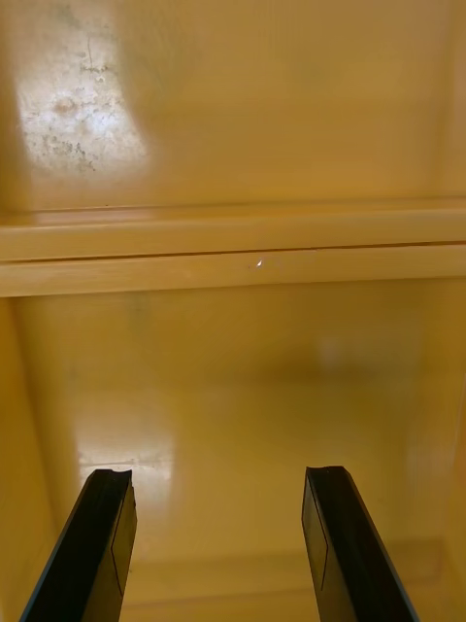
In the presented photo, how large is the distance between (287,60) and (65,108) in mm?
126

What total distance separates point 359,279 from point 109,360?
16.2 cm

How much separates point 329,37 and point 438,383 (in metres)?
0.230

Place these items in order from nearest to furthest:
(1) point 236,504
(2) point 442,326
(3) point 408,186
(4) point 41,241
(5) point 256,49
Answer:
(4) point 41,241
(5) point 256,49
(3) point 408,186
(2) point 442,326
(1) point 236,504

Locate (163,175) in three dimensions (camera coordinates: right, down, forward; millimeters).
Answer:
(-35, -73, 221)

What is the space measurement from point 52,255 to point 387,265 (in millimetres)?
152

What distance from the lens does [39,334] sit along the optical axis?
0.241m

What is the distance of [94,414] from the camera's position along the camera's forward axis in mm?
258

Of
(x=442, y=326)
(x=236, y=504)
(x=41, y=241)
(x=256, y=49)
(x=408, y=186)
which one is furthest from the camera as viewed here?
(x=236, y=504)

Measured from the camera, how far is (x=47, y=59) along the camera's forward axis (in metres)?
0.203

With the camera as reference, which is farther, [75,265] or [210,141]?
[210,141]

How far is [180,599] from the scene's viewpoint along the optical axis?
0.998 ft

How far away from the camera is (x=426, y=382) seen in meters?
0.265

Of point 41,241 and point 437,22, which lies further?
point 437,22

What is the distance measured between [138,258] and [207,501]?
0.203 metres

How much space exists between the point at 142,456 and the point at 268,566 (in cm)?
14.1

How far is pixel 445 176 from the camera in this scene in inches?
9.06

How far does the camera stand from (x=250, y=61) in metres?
0.208

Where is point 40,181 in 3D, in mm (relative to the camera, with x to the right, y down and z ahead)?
(-106, -70, 219)

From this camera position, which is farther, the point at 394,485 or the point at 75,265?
the point at 394,485

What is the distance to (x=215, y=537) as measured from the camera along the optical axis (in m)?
0.290

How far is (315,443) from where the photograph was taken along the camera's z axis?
273 millimetres

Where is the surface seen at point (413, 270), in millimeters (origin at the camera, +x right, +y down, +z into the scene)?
(88, -14, 177)
